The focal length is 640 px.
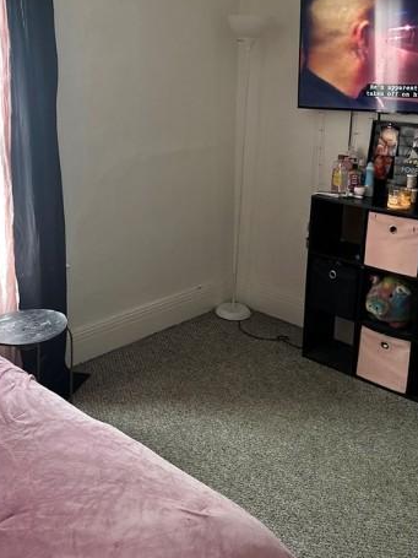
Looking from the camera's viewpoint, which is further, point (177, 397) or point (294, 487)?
point (177, 397)

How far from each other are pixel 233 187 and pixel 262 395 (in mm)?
1466

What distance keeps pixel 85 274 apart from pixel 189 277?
0.82 m

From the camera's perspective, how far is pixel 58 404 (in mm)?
1967

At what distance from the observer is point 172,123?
363 centimetres

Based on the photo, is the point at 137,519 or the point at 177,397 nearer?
the point at 137,519

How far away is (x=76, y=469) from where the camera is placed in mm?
1662

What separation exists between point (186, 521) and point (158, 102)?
254cm

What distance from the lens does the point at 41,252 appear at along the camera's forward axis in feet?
9.95

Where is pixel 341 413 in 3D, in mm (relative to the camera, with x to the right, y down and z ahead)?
(620, 625, 3136)

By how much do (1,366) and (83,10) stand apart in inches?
72.2

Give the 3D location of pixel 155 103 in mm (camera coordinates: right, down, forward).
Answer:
(-303, -984, 3501)

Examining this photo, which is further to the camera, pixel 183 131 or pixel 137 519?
pixel 183 131

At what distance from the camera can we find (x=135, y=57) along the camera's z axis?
332 centimetres

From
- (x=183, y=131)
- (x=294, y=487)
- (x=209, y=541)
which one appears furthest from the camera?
(x=183, y=131)

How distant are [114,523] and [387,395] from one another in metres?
2.12

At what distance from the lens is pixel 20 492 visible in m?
1.58

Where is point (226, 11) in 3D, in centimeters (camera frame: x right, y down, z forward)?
(11, -162, 373)

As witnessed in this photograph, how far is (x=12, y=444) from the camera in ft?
5.77

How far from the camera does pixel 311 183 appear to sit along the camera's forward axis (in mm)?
3808

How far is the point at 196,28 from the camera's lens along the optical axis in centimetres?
359

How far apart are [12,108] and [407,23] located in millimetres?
1947

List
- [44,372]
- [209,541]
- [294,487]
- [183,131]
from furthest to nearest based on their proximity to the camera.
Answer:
[183,131] > [44,372] > [294,487] > [209,541]
